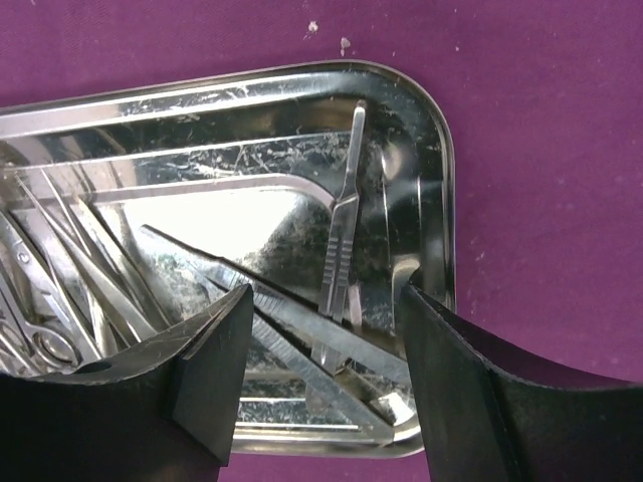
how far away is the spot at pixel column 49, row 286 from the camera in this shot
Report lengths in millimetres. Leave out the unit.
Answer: 173
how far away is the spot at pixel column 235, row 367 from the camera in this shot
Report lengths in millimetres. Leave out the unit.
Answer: 120
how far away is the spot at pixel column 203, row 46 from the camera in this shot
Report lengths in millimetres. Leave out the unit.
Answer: 130
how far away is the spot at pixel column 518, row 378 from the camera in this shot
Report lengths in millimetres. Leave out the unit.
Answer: 63
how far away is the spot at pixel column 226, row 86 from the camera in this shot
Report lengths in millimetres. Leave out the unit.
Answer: 132
